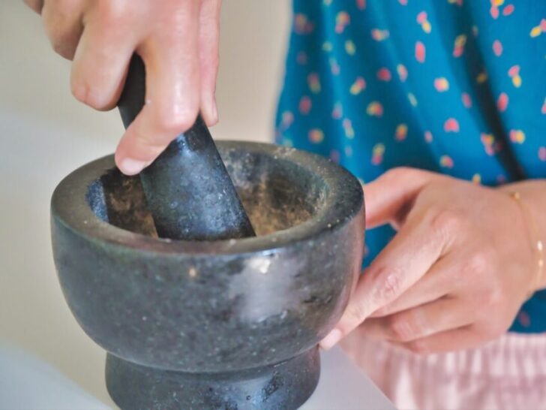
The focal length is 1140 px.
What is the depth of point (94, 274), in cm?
45.2
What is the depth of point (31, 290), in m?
0.585
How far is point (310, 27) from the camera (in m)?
0.749
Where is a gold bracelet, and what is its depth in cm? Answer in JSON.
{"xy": [532, 240], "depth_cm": 62.8}
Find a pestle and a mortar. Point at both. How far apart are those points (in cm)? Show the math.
Pestle: at (185, 177), depth ≈ 49.5 cm
Mortar: at (211, 285), depth ≈ 44.2 cm
Offset across the image ≈ 4.6 cm
Depth offset = 49.5 - 44.2 = 5.3 cm
Distance = √(offset across the image² + depth offset²) = √(4.6² + 5.3²) = 7.0 cm
